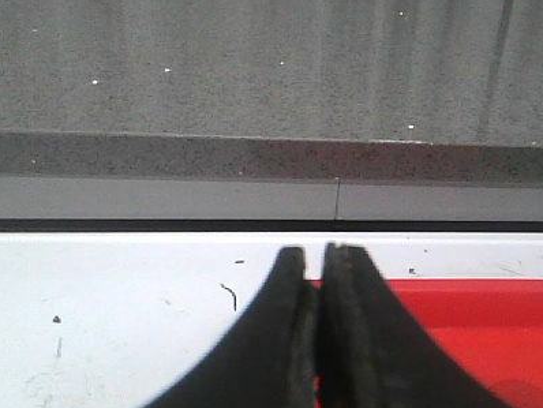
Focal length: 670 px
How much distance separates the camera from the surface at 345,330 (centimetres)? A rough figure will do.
9
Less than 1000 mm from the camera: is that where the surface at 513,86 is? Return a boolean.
true
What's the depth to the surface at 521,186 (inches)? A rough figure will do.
24
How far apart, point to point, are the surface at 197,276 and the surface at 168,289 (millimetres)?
28
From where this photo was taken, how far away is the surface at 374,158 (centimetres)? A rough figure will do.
58
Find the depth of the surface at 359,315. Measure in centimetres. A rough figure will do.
9
